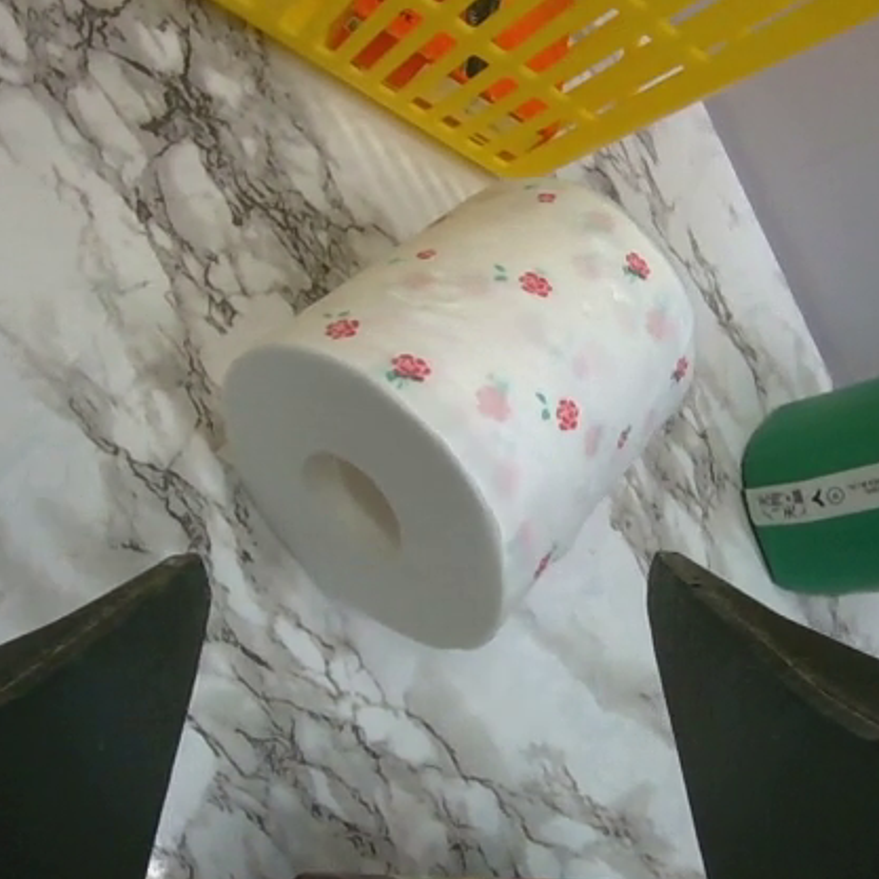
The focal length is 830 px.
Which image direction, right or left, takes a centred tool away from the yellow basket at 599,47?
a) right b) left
b)
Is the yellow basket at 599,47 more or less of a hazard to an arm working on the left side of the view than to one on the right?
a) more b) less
b)
